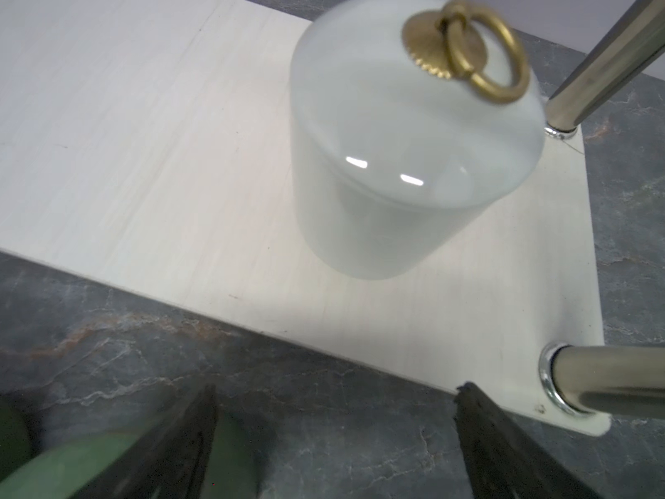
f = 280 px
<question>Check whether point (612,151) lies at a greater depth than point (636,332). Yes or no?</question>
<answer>Yes</answer>
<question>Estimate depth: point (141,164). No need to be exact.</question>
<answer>About 145 mm.</answer>
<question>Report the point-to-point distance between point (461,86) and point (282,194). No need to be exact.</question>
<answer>I'd say 102 mm.</answer>
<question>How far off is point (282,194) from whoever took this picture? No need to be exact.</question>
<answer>149 mm, roughly.</answer>
